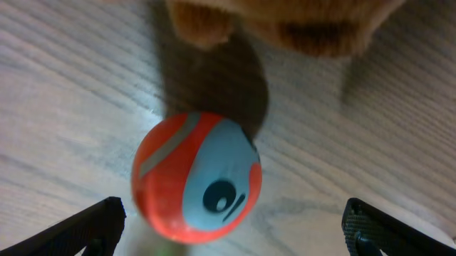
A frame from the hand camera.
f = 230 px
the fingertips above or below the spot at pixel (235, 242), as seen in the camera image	above
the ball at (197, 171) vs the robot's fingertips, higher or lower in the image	higher
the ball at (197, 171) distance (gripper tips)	26 mm
